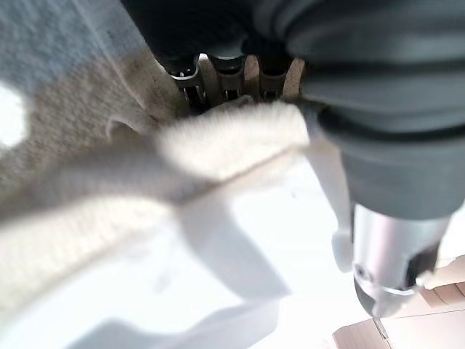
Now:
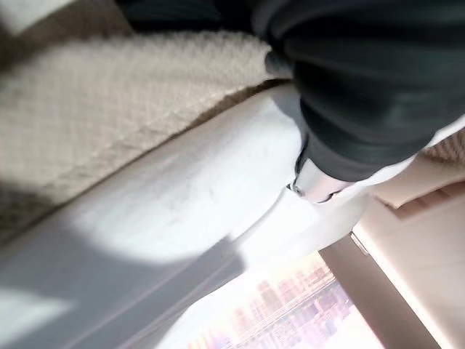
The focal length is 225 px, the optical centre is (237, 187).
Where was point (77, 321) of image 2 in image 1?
out of view
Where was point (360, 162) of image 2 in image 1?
moved
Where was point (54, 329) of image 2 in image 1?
out of view
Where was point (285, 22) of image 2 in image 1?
on the gripper
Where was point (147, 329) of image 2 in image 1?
out of view
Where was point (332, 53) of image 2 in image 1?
on the gripper
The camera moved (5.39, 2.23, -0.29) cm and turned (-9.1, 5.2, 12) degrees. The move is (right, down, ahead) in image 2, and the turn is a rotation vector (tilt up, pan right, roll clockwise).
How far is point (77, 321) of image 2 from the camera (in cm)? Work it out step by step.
Same point in image 1: out of view, so can't triangulate
Estimated depth ~ 9.2 cm
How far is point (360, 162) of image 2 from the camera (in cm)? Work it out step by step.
Same point in image 1: it moved, so can't triangulate
Estimated depth ~ 7.6 cm
